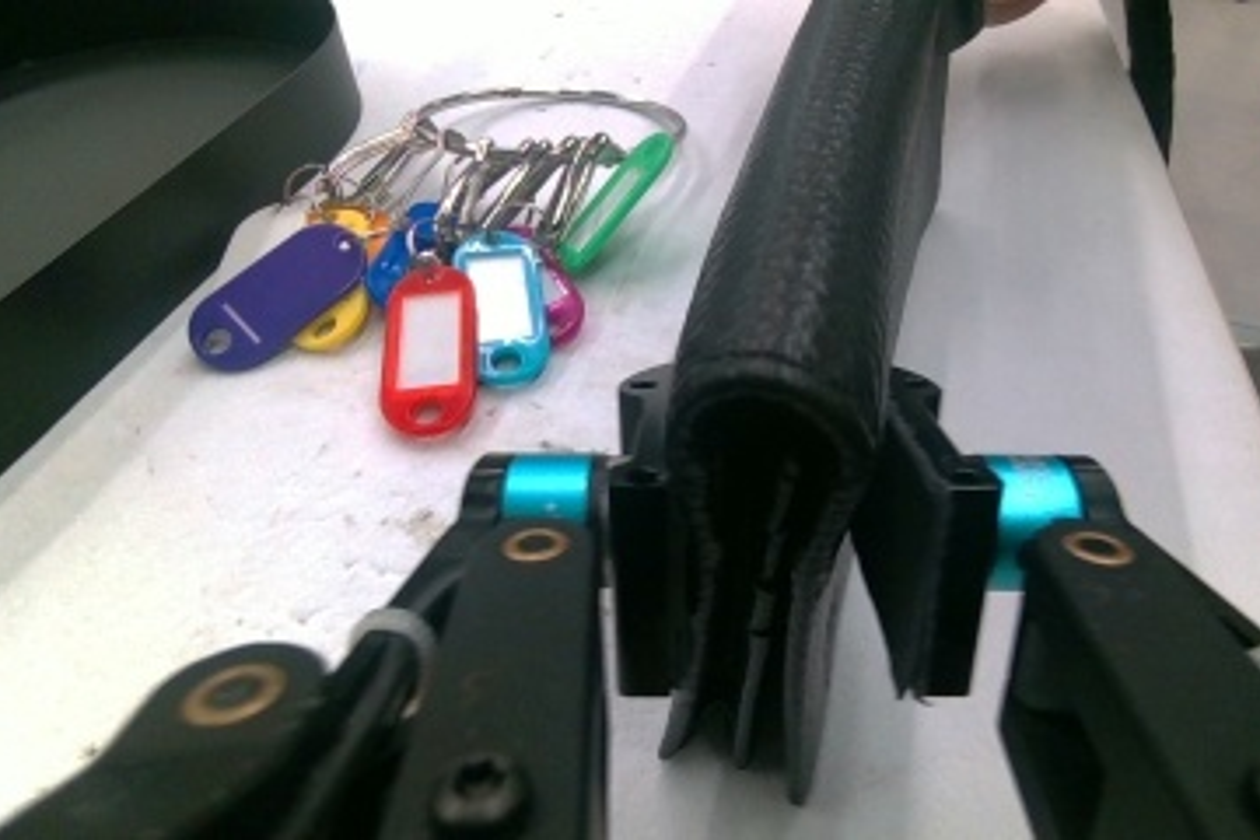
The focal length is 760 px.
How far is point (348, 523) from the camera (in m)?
0.159
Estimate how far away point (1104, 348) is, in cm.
20.0
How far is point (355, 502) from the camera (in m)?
0.162
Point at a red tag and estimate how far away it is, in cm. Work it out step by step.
Location: (428, 393)
Edge pixels: (386, 350), (474, 350)
Apparent size = 474 - 386 = 88 px
Real size ≈ 2.0 cm
Depth = focal length * real size / apparent size = 760 * 2.0 / 88 = 17.3 cm
